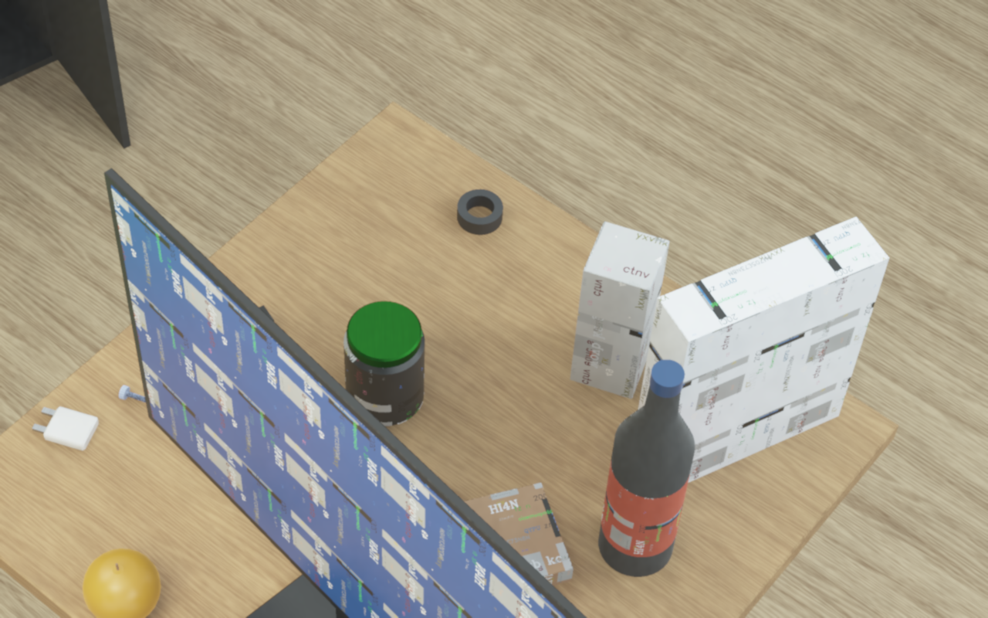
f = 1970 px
Of the two, the point at (44, 242) and the bolt at (126, 393), the farther is the point at (44, 242).
The z-distance from the camera to the bottle at (647, 479) is 1.8 m.
The depth at the point at (156, 415) is 1.9 m.
Of the point at (557, 71) and the box at (768, 342), nearest the camera position is the box at (768, 342).
